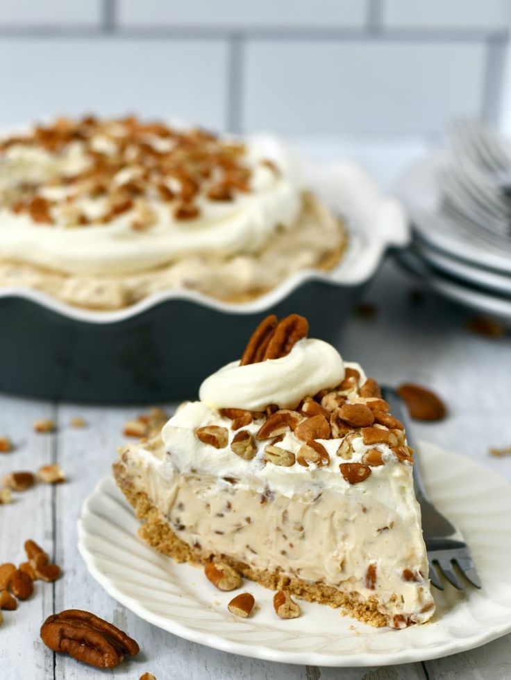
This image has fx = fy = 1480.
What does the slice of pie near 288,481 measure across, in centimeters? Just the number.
8.1
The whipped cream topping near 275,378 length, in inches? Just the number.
2.0
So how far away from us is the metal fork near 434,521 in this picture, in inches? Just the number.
20.9
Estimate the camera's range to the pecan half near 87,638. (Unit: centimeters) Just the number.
48.9
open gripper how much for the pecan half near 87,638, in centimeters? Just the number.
1.6
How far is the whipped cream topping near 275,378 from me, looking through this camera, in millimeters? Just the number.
520
